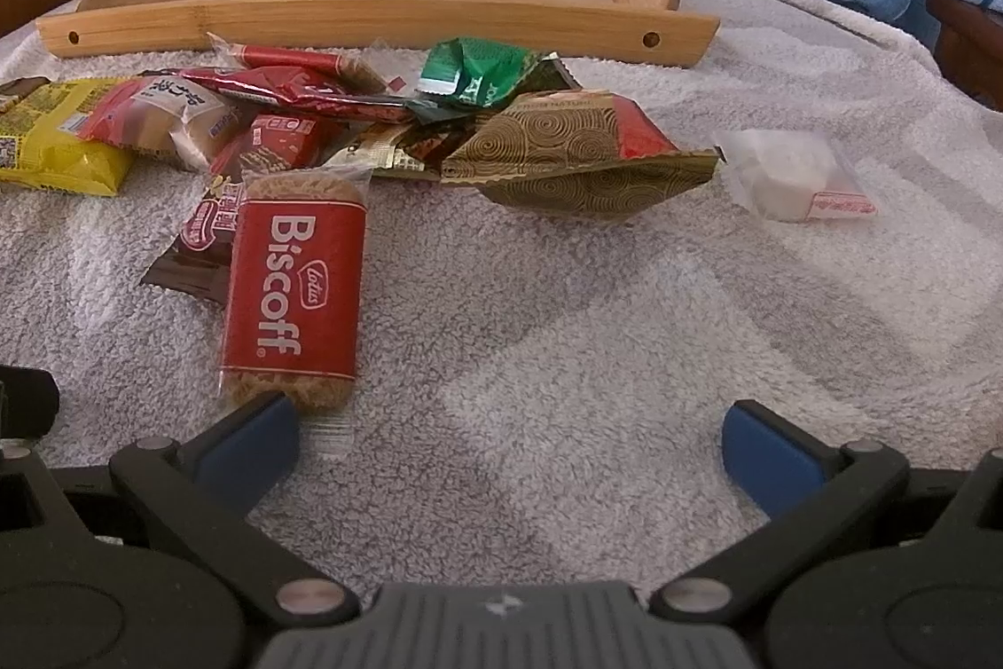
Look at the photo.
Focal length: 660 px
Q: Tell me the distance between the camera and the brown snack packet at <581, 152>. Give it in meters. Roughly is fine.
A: Approximately 0.16 meters
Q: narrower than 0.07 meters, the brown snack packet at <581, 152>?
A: Yes
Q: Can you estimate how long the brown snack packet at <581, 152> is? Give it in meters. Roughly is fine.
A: Approximately 0.06 meters
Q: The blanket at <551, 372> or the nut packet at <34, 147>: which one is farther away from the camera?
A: The nut packet
